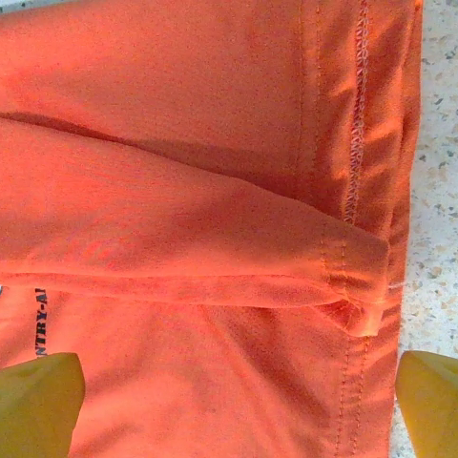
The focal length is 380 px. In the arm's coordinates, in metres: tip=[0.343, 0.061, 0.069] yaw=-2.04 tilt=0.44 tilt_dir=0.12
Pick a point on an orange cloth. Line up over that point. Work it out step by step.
Orange cloth: at (176, 176)
Going straight down, the gripper lands at: (273, 307)
Gap right in the image ≈ -0.037 m
Gap up in the image ≈ 0.052 m
Image right, in the arm's axes = (cos(yaw), sin(yaw)) = (cos(-2.04), sin(-2.04)) = (-0.452, -0.892)
Image up, in the arm's axes = (-sin(yaw), cos(yaw)) = (0.892, -0.452)
Move = gap right · image right + gap up · image up = -0.037 · (-0.452, -0.892) + 0.052 · (0.892, -0.452) = (0.063, 0.009) m
Goal = tip + move = (0.343, 0.061) + (0.063, 0.009) = (0.406, 0.070) m
Distance to move = √(0.063² + 0.009²) = 0.064 m
Already lined up (within 0.02 m)? 0.064 ≥ 0.02, so no
